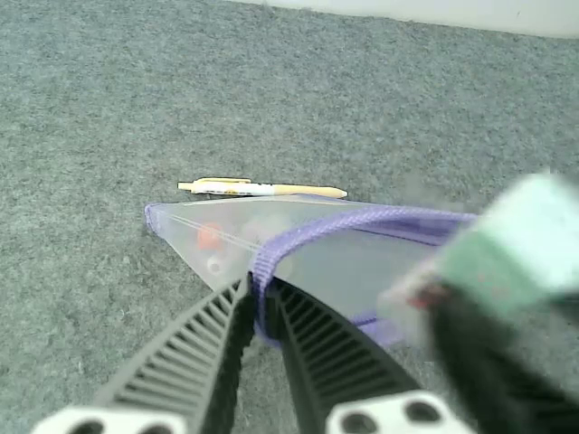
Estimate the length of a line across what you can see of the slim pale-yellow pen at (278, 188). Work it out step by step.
Actual size ≈ 14.7 cm
Edges: (177, 184), (345, 191)
Size in the image = sqrt((345 - 177)^2 + (191 - 184)^2) = 168 px
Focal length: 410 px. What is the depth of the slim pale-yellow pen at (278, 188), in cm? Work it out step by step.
Distance from the camera = focal length * actual size / size in the image = 410 * 14.7 / 168 = 35.9 cm
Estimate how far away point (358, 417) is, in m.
0.07
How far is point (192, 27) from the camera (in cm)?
41.0
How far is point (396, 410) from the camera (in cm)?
7.4
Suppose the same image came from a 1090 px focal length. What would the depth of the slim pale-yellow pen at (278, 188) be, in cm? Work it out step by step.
Distance from the camera = focal length * actual size / size in the image = 1090 * 14.7 / 168 = 95.4 cm
